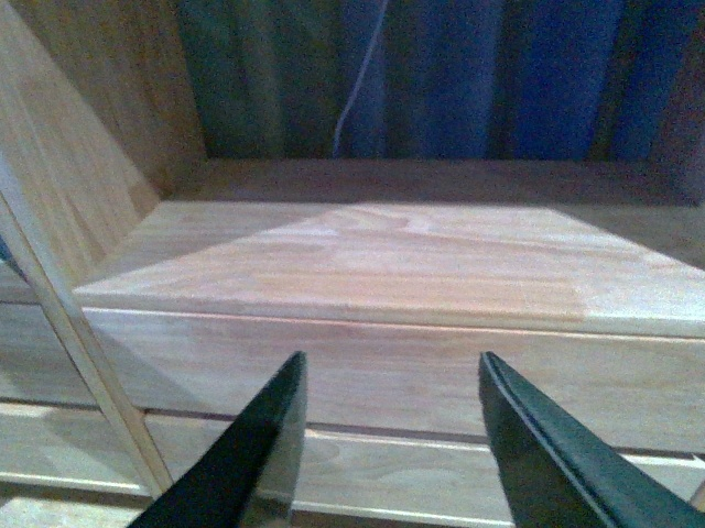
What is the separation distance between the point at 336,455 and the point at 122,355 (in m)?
0.230

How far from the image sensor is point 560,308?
1.038ft

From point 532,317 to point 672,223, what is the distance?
0.716 ft

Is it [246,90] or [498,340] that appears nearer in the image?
[498,340]

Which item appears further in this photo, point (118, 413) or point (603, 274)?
point (118, 413)

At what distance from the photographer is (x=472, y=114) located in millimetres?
614

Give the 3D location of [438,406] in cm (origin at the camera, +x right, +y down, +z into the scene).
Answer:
(7.5, 12.0, 38.2)

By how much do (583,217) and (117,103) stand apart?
465 mm

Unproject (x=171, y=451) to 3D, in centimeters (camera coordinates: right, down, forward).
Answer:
(-20.3, 20.4, 48.8)

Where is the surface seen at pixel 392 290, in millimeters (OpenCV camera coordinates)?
(31, 17, 342)

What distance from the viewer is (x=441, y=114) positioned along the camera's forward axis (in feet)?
2.032

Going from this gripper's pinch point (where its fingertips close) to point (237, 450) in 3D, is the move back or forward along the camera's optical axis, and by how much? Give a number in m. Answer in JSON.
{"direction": "back", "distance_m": 0.032}

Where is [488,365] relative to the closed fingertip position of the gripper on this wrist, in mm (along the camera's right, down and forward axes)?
(21, -2, -8)

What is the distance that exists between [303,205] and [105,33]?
23.9cm

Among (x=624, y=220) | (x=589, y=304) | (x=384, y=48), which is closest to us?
(x=589, y=304)

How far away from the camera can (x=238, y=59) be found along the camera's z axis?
24.00 inches

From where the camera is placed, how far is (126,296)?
0.356 metres

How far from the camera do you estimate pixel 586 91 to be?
575mm

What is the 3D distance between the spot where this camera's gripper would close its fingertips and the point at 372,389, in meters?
0.291

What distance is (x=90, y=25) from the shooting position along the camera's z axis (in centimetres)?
37.2

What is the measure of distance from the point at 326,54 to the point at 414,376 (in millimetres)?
453

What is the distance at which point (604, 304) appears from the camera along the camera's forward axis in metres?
0.318

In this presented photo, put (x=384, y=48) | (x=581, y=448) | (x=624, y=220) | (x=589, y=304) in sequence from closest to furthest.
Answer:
(x=581, y=448), (x=589, y=304), (x=624, y=220), (x=384, y=48)

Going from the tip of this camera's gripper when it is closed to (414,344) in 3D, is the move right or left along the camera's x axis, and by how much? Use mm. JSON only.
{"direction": "right", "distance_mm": 40}

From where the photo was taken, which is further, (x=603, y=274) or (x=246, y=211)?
(x=246, y=211)

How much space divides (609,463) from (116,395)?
0.470 m

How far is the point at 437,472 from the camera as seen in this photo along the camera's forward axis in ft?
1.462
